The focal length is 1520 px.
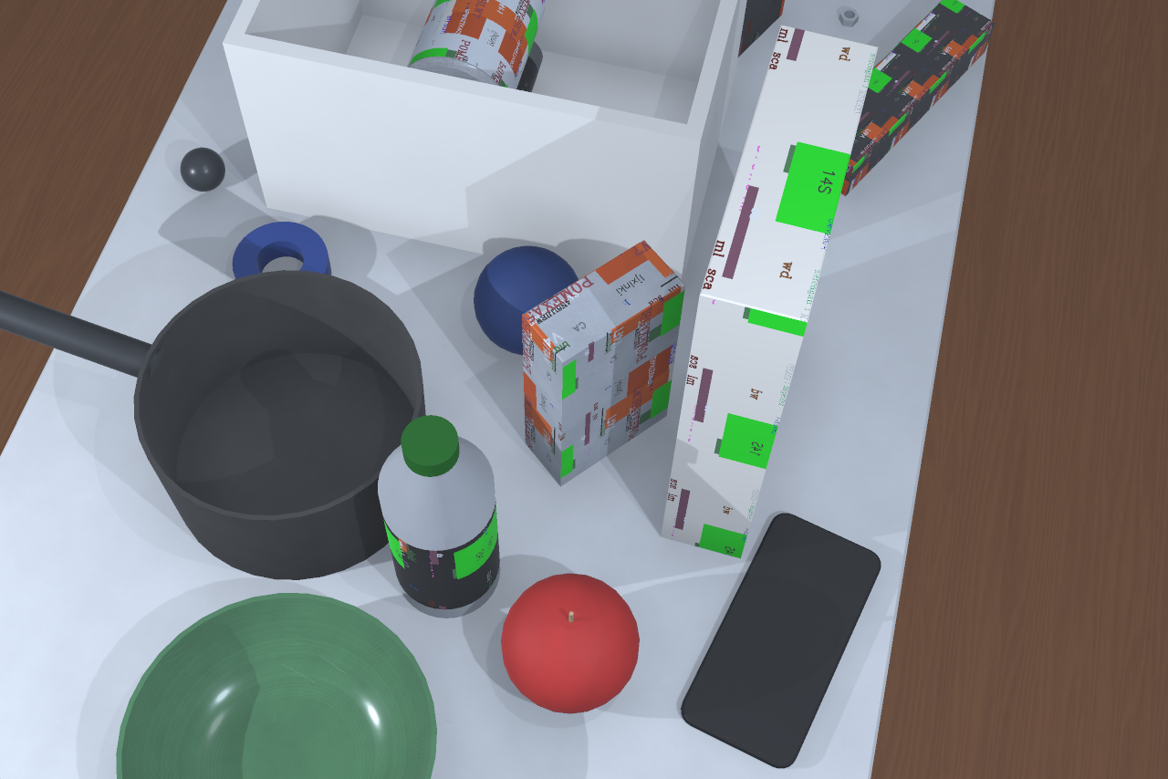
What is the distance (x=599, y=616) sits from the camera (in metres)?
0.856

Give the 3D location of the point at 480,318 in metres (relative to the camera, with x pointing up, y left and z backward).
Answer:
(0.046, 0.067, -0.988)

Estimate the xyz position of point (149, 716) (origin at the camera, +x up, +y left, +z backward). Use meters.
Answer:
(-0.186, 0.248, -0.864)

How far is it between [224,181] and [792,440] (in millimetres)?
446

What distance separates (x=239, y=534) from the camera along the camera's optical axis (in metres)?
0.882

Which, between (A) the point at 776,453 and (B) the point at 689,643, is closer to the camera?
(B) the point at 689,643

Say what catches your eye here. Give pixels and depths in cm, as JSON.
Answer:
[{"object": "box", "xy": [763, 285], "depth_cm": 71.7}]

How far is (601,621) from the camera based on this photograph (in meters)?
0.855

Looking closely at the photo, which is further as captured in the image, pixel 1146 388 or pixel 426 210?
pixel 1146 388

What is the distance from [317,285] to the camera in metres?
0.946

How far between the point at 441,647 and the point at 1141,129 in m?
1.534

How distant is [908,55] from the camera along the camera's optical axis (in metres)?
1.117

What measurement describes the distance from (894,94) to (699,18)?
15.2cm

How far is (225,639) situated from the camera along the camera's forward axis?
0.891m

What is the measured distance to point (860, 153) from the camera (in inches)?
42.16

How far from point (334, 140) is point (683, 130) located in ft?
0.781

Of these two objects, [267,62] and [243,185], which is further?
[243,185]

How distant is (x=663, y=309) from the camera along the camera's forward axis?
2.858 feet
